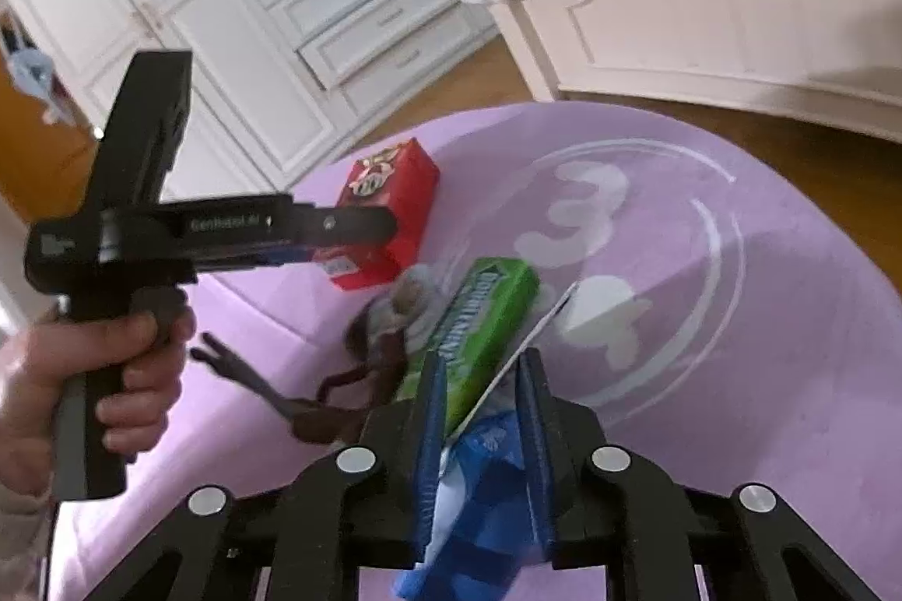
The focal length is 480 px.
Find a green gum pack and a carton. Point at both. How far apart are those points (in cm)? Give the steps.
Green gum pack: pixel (483, 335), depth ≈ 17.7 cm
Carton: pixel (412, 192), depth ≈ 27.2 cm
Difference across the image ≈ 7.6 cm
Depth difference = 27.2 - 17.7 = 9.5 cm
Distance = √(difference across the image² + depth difference²) = √(7.6² + 9.5²) = 12.2 cm
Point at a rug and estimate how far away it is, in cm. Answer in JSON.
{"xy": [744, 398], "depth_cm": 12.3}
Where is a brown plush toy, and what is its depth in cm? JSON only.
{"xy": [378, 351], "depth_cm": 20.4}
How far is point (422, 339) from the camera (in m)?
0.20
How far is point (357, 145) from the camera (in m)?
2.10
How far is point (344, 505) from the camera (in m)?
0.07
